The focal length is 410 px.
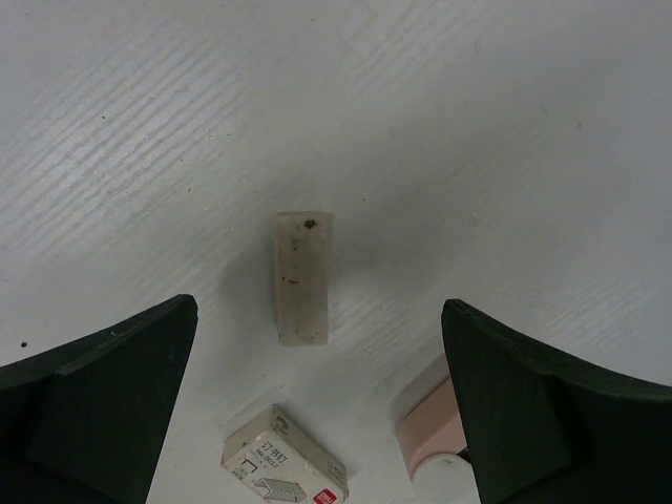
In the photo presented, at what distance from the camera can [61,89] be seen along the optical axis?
14.2cm

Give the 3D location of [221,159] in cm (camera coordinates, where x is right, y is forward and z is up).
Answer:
(-4.2, 15.3, 3.7)

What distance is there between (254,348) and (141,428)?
0.07 m

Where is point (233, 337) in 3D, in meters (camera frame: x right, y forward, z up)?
(-0.042, 0.175, -0.034)

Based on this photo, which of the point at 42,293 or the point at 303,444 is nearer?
the point at 42,293

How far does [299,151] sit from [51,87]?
0.292ft

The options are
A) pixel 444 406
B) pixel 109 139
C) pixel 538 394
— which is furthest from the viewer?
pixel 444 406

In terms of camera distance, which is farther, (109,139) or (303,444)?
(303,444)

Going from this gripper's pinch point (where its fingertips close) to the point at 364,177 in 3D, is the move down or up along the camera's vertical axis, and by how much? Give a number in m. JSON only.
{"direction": "up", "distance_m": 0.048}

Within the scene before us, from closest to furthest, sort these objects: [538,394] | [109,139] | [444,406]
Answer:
[538,394] → [109,139] → [444,406]

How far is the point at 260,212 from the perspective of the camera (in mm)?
160

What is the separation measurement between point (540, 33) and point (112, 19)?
0.15 metres

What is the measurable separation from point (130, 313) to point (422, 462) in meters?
0.14

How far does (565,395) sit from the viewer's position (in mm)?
71

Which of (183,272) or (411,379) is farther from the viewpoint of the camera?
(411,379)

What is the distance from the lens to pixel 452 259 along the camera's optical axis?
0.566 ft

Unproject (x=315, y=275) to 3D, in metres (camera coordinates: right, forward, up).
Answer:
(-0.006, 0.160, -0.007)

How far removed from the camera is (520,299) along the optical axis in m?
0.18

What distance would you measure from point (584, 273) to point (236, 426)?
0.17 metres

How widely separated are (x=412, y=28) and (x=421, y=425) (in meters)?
0.16

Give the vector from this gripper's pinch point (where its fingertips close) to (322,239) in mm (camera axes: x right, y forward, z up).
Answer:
(2, 7, 24)

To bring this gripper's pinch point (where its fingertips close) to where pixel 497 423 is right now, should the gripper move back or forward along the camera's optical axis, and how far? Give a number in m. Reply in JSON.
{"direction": "back", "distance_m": 0.049}

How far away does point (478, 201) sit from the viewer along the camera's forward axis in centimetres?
16.6

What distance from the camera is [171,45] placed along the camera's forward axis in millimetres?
141

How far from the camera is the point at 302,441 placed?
18.6 centimetres

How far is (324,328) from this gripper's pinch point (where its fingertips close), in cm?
2.2

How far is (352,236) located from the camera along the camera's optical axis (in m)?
0.17
